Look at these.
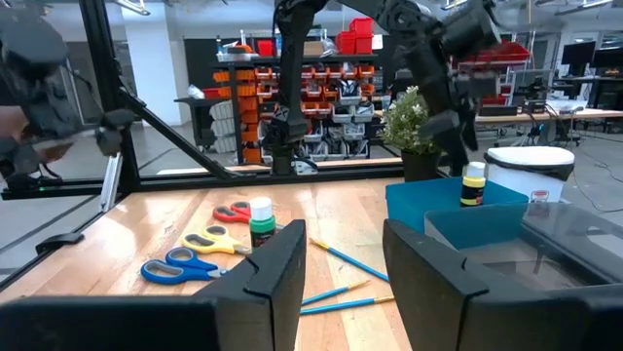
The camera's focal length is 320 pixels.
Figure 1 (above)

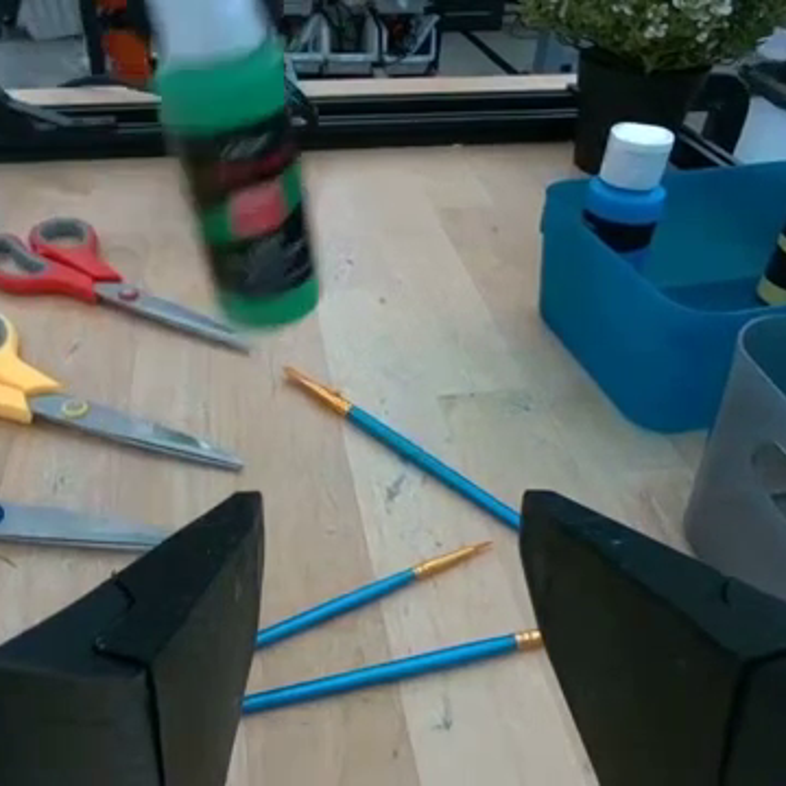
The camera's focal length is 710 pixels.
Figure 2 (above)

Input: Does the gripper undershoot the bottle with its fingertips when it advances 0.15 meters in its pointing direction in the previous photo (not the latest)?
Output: Yes.
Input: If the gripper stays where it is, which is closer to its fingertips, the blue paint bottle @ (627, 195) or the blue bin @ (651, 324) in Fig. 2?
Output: blue bin
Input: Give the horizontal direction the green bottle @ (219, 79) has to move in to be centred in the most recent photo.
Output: right
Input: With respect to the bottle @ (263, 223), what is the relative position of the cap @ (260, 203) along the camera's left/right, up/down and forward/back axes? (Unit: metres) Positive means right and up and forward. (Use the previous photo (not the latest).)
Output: (-0.003, +0.025, -0.001)
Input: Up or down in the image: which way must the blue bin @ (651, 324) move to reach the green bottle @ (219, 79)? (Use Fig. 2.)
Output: up
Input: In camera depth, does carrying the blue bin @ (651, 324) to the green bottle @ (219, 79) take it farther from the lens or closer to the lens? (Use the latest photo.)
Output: closer
